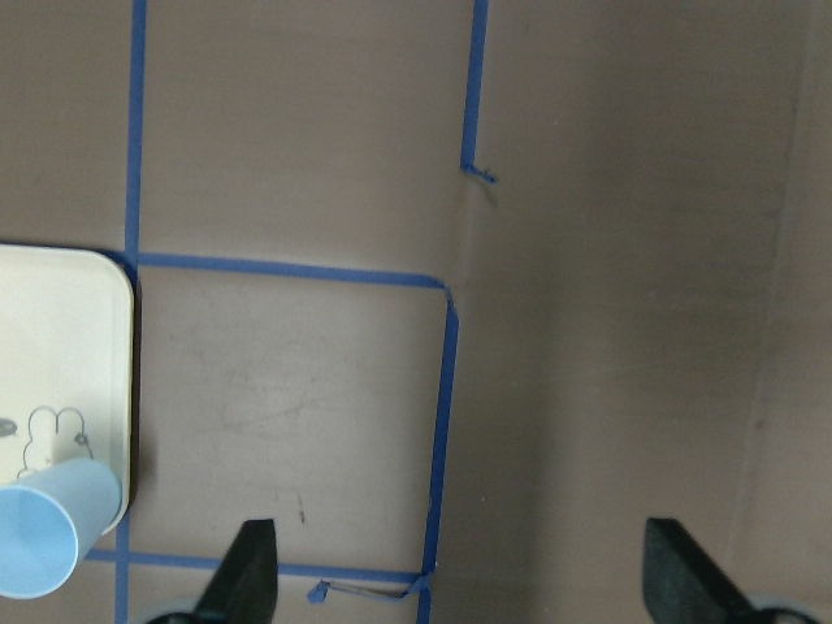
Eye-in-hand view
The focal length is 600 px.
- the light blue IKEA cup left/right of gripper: Left
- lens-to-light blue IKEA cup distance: 43 centimeters
